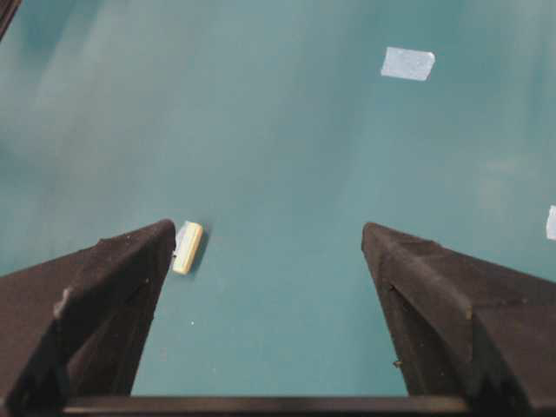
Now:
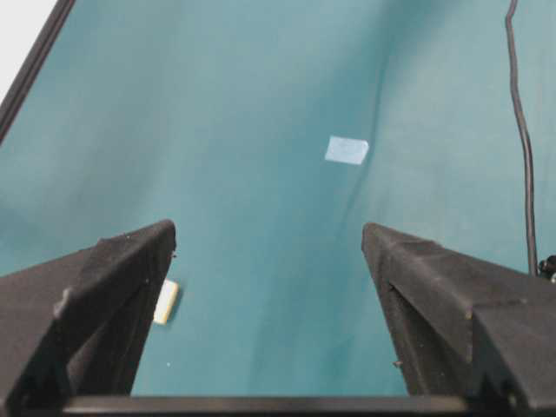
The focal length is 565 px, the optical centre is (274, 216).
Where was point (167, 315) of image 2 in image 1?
[189, 263]
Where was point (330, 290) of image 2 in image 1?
hidden
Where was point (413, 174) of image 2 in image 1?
[490, 92]
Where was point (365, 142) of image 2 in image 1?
[430, 54]
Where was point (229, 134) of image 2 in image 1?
[263, 46]
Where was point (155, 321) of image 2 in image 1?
[175, 271]
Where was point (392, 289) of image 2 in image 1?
on the gripper
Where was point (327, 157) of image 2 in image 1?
[383, 72]
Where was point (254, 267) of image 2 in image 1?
[294, 205]
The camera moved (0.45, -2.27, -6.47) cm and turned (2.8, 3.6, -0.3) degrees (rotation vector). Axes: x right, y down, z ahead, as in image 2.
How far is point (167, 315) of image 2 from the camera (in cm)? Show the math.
Same point in image 1: (189, 263)
Lens distortion: small
Corrected for the turn = (189, 263) rotated by (-2.8, -3.6, 0.3) degrees = (151, 291)
Shift in y = 291 - 315 = -24 px
Pixels from centre = 291 - 216 = 75 px
Depth = (focal length * move down - pixels from centre * move ahead) / shift = (565 * (-2.27) - 75 * (-6.47)) / (-24) = (-1282.55 - (-485.25)) / (-24) = -797.3 / (-24) = 33.2 cm
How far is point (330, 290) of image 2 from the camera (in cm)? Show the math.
Same point in image 1: hidden, so can't triangulate
Estimated depth ≈ 35.1 cm
